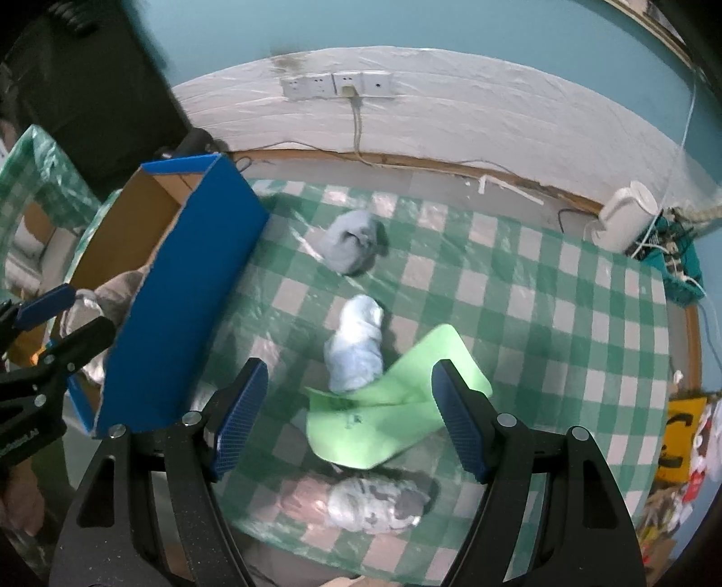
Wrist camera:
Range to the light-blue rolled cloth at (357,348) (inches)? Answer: 8.8 in
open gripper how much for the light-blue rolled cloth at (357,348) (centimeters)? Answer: 4.9 cm
